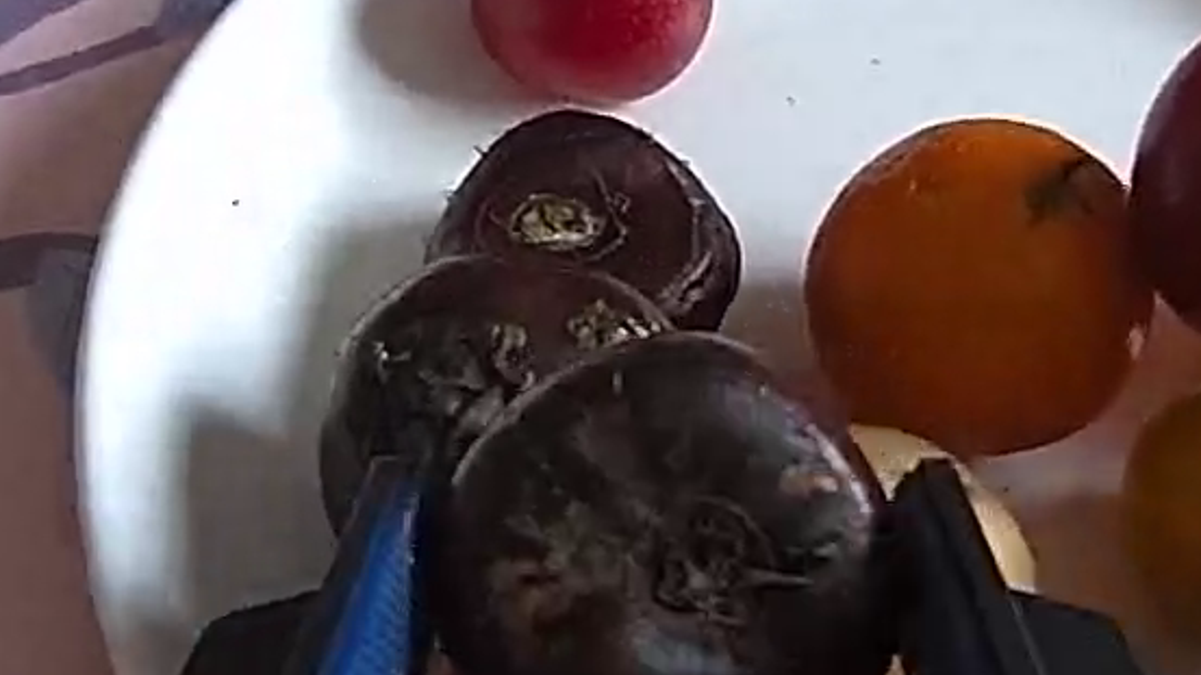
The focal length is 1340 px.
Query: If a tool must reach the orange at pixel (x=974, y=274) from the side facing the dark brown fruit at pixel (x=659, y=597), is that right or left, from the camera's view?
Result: left
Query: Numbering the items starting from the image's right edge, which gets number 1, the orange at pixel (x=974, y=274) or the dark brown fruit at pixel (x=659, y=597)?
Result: the orange
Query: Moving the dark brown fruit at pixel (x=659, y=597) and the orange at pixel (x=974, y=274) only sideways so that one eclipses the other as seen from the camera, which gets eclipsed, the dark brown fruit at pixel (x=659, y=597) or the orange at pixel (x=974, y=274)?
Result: the orange
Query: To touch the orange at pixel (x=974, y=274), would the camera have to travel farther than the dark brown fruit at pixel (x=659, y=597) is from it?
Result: yes
